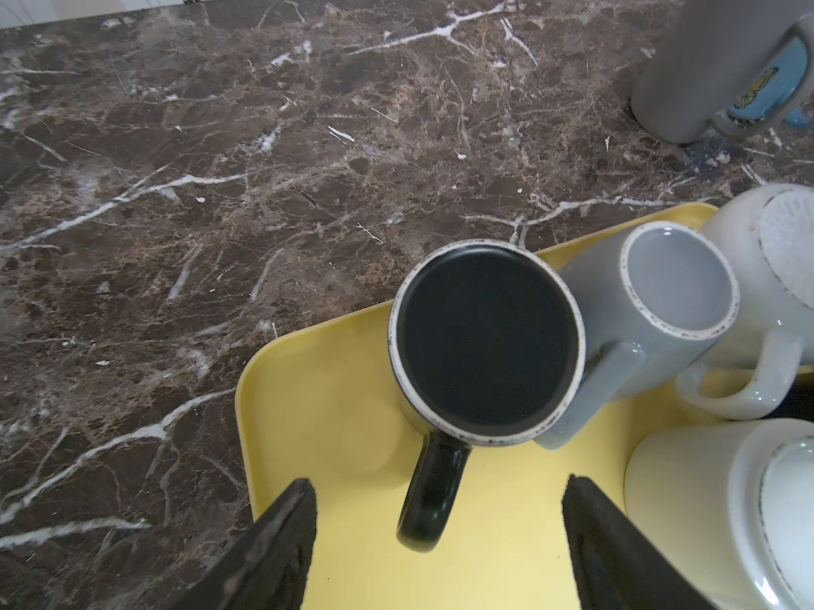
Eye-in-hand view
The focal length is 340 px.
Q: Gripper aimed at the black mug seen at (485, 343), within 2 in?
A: Yes.
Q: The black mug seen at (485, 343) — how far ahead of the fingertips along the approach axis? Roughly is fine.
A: 5 cm.
